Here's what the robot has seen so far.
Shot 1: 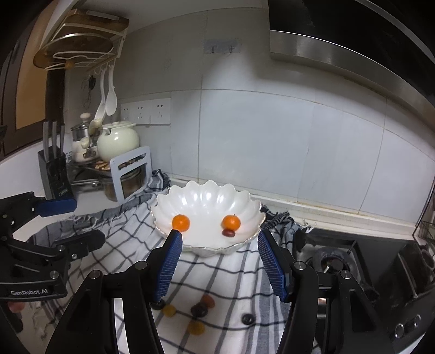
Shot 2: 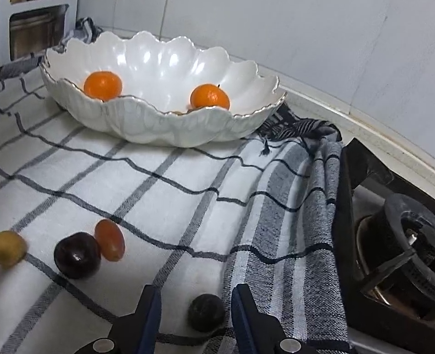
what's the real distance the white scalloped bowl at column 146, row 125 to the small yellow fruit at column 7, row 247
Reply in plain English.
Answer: The white scalloped bowl at column 146, row 125 and the small yellow fruit at column 7, row 247 are 13.8 centimetres apart.
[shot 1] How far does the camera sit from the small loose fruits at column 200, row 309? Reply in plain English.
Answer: Along the camera's viewing axis, the small loose fruits at column 200, row 309 are 22.1 centimetres out.
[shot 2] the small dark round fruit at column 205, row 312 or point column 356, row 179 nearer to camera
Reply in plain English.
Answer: Weighing the small dark round fruit at column 205, row 312 against point column 356, row 179 for camera distance, the nearer is the small dark round fruit at column 205, row 312.
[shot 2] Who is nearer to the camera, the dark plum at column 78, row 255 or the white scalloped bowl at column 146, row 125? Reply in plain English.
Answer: In the comparison between the dark plum at column 78, row 255 and the white scalloped bowl at column 146, row 125, the closer to the camera is the dark plum.
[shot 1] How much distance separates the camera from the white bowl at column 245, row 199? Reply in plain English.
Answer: The camera depth at the white bowl at column 245, row 199 is 49.6 centimetres.
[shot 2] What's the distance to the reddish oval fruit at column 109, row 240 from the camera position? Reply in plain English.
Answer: The distance from the camera to the reddish oval fruit at column 109, row 240 is 16.4 centimetres.
